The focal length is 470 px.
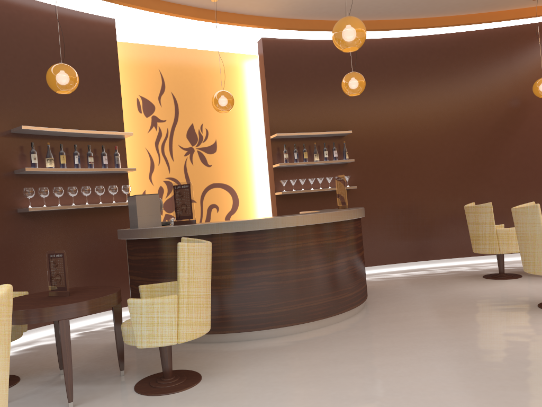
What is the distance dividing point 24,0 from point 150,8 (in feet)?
4.73

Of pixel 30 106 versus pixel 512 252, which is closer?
pixel 30 106

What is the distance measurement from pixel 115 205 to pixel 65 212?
0.56 meters

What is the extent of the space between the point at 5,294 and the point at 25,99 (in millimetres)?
4440

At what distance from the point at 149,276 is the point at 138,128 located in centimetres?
309

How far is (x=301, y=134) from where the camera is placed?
279 inches

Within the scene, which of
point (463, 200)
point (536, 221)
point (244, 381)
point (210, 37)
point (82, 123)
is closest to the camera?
point (244, 381)

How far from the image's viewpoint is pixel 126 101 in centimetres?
688

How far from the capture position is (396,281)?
6.61m

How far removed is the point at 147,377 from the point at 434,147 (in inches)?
236

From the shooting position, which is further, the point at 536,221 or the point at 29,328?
the point at 29,328

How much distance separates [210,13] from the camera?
6524 millimetres

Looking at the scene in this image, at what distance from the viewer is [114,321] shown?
3.60 meters

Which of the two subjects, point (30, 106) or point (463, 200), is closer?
point (30, 106)

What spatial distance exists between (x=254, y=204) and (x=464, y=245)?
3.53 meters

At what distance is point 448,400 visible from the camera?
8.87 ft

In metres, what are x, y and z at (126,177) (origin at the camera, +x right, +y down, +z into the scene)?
(-1.86, -0.34, 6.04)

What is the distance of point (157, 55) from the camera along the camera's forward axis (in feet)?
23.4

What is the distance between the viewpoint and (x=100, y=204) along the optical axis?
18.2 feet

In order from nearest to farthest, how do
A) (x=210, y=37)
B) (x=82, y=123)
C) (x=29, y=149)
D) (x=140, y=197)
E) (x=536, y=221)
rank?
(x=536, y=221)
(x=140, y=197)
(x=29, y=149)
(x=82, y=123)
(x=210, y=37)

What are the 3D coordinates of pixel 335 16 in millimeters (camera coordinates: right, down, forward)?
(977, -2842, 7130)

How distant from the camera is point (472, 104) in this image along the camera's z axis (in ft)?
25.3

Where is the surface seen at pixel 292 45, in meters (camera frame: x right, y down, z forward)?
(0.35, -2.48, 7.38)
